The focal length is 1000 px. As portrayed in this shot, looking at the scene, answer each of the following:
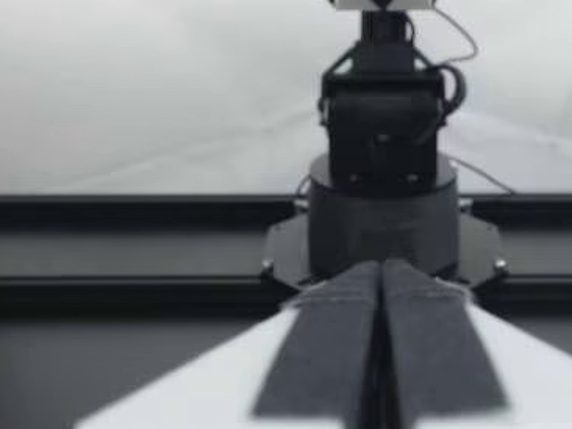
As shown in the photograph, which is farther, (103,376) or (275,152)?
(275,152)

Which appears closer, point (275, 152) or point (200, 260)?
point (200, 260)

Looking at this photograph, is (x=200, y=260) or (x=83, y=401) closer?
(x=83, y=401)

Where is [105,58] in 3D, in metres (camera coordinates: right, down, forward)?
(-0.177, -0.153, 1.013)

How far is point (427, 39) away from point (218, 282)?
366 mm

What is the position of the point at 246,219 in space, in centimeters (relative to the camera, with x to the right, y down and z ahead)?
(-3.7, 0.5, 95.2)

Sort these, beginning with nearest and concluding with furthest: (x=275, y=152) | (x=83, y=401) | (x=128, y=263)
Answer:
(x=83, y=401) < (x=128, y=263) < (x=275, y=152)

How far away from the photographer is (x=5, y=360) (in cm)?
74.6

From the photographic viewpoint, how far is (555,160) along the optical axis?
1024 mm

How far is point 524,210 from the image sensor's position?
93.3 centimetres

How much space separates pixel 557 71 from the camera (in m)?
0.988

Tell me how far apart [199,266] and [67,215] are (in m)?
0.172

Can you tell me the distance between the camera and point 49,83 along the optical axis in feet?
3.318

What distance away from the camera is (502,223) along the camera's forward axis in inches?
36.35

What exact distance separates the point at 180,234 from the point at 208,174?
0.165 m

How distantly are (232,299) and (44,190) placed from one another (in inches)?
12.90

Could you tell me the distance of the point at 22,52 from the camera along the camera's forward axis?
0.991 meters

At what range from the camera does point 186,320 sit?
0.789 m

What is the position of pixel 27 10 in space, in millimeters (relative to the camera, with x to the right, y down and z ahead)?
(-242, -192, 976)

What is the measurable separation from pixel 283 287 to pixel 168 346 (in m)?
0.100

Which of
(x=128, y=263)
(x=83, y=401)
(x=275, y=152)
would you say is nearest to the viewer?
(x=83, y=401)

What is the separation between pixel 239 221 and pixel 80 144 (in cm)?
20.7

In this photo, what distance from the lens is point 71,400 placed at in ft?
2.277
